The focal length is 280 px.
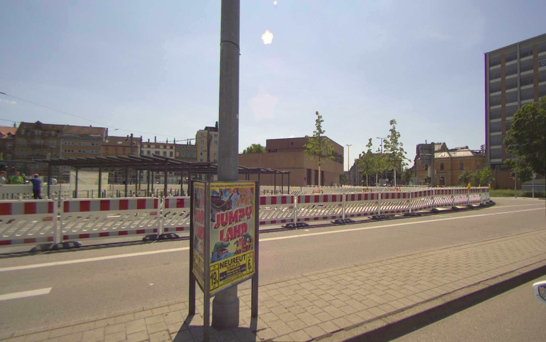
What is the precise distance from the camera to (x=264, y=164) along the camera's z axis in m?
31.9

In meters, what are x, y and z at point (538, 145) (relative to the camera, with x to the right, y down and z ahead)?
(45.73, -4.55, 48.60)

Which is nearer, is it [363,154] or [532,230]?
[532,230]

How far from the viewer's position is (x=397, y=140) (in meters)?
20.1

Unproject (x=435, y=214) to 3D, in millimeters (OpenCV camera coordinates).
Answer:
(7072, 1756, 12347)

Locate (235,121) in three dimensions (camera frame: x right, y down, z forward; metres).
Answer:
(-0.35, -0.45, 2.53)

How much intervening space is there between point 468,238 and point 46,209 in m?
9.45

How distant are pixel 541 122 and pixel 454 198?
51311mm

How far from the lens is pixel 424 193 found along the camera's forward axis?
1394cm

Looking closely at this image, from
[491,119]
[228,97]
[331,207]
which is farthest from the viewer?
[491,119]

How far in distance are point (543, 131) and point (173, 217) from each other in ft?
204

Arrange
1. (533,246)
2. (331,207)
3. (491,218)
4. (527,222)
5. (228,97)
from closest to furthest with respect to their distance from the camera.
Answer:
(228,97) → (533,246) → (527,222) → (491,218) → (331,207)

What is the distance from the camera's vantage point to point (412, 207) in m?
13.3

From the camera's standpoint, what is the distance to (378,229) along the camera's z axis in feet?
27.1

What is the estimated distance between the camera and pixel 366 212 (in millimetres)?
11533

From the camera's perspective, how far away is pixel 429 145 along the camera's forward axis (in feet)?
109

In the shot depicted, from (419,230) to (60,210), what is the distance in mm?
9205

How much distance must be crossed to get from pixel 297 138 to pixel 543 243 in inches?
1370

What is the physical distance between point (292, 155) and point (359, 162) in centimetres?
709

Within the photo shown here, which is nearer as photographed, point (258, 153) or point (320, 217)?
point (320, 217)

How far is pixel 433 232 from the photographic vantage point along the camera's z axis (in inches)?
306

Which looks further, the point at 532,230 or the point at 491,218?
the point at 491,218

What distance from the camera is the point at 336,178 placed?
46.1 m
